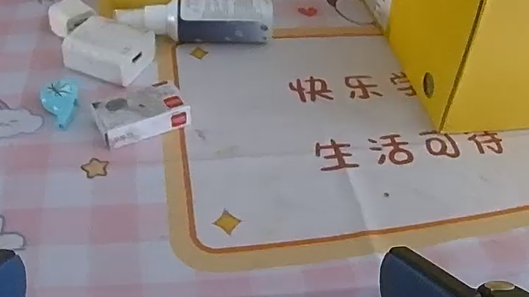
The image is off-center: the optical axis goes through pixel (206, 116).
Query: Roughly where is the small bottle relative to the camera, in centimetres? Use x right, y down, z forward for the axes and give x, y, z.
Result: (-0.2, -7.3, 39.2)
Query: Locate the blue clip in 3D relative to the camera. Output x, y, z in centimetres, where the axes are x right, y down, z forward.
Result: (-9.4, -1.3, 34.5)
Query: Give the position of the small white plug in the camera frame (x right, y down, z forward), in centimetres.
Result: (-10.1, -8.0, 39.9)
Query: Locate the white charger in 3D relative to the camera. Output x, y, z in centimetres, where the axes are x right, y down, z forward.
Result: (-6.6, -4.8, 36.1)
